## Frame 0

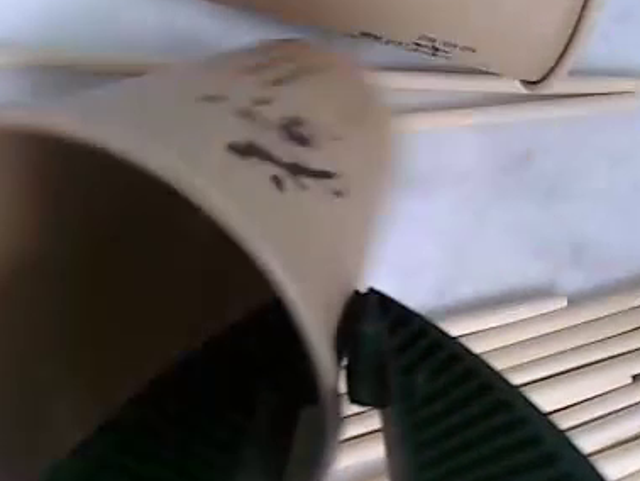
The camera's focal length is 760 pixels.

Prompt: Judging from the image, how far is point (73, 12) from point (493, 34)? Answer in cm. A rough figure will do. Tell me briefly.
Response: approx 10 centimeters

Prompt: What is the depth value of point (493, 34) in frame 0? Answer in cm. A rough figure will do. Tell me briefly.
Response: Somewhere near 16 centimeters.

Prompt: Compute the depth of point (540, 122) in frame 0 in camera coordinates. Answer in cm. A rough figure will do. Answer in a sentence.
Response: Point (540, 122) in frame 0 sits about 20 centimeters away.

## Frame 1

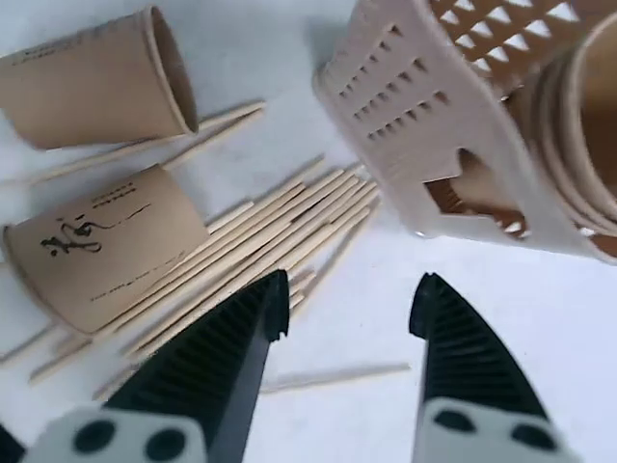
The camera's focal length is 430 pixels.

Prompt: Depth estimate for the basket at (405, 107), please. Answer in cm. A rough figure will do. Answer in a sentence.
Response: The camera is 21 centimeters from the basket at (405, 107).

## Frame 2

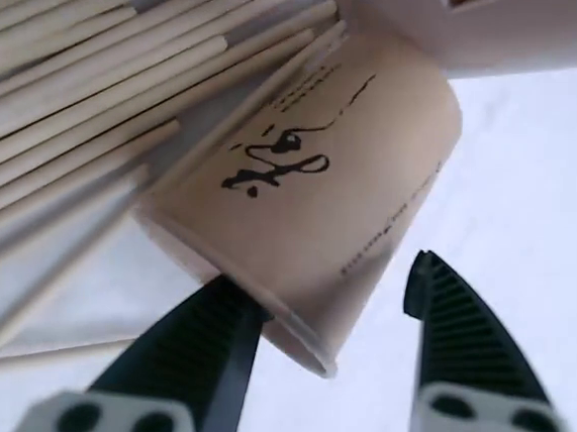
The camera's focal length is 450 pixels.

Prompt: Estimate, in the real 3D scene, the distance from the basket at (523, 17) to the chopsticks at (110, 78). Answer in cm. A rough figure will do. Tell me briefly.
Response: About 12 centimeters.

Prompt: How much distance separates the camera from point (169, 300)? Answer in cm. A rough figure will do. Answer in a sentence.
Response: Its depth is about 17 centimeters.

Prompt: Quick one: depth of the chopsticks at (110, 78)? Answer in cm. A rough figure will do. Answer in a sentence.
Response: It's roughly 15 centimeters from the lens.

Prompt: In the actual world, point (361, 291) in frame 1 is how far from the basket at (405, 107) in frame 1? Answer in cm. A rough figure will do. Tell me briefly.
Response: ~14 centimeters

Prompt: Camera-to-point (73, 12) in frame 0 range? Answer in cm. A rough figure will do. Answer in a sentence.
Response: I'd estimate 19 centimeters.

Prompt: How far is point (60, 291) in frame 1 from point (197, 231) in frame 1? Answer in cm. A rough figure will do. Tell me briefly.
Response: Roughly 7 centimeters.

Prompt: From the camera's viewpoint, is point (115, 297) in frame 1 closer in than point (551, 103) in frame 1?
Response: No

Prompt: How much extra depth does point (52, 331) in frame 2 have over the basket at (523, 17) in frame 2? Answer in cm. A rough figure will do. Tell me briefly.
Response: Looks like 5 centimeters.

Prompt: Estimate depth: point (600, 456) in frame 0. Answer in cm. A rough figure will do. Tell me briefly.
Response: Close to 20 centimeters.

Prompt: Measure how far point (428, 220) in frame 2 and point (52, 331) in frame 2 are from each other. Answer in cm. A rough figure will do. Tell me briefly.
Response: About 15 centimeters apart.

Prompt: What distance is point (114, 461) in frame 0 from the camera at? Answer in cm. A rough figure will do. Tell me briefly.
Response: Looks like 9 centimeters.

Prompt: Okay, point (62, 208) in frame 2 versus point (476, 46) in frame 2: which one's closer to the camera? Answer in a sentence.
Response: Point (476, 46) in frame 2 is closest.

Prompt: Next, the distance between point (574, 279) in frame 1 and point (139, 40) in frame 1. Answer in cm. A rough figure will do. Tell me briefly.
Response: Around 33 centimeters.

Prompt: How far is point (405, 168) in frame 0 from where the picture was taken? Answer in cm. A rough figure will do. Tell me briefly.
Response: Estimated at 20 centimeters.

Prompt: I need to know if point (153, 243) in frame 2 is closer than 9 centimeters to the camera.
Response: No

